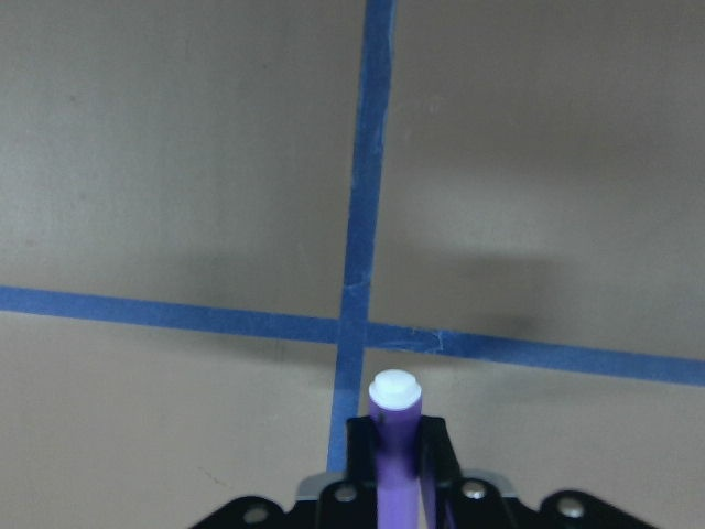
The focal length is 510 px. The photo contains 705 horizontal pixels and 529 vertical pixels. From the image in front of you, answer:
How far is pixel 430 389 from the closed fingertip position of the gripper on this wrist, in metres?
0.04

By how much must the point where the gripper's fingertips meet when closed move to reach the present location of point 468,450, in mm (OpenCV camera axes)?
(31, 13, 36)

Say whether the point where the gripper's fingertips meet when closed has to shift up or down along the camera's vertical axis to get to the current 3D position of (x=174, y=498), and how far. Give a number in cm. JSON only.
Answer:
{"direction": "down", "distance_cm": 3.9}

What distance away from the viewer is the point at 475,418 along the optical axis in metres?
0.19

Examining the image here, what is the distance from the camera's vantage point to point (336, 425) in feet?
0.65

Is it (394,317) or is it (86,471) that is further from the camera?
(86,471)

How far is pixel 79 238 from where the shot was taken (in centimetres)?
18.7

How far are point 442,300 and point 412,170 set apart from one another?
4.7cm

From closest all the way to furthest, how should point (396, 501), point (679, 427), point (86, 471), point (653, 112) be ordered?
point (396, 501)
point (653, 112)
point (679, 427)
point (86, 471)

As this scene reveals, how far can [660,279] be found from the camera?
0.17 meters

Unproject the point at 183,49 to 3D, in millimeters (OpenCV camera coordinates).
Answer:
(-56, -71, 167)

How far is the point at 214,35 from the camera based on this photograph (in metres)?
0.17

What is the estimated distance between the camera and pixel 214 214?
181mm

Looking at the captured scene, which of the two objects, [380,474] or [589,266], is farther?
[589,266]

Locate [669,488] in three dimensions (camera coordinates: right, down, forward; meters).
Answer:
(0.120, 0.085, 0.194)

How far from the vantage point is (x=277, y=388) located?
196 mm

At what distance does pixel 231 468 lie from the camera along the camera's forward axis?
207 mm

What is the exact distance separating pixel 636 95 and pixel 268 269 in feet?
0.44

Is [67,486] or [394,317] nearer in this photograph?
[394,317]

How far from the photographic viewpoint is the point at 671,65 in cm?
15.8

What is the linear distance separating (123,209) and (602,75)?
6.56 inches

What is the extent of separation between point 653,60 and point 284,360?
15.9cm

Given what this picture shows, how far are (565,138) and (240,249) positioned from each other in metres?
0.12

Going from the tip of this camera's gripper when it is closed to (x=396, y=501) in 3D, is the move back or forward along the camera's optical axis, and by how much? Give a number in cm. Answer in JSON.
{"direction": "back", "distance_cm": 5.0}

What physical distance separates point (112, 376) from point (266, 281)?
7.5cm

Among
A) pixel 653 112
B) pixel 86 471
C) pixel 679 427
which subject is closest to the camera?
pixel 653 112

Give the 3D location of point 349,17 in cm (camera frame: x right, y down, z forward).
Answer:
(-0.2, -7.9, 16.1)
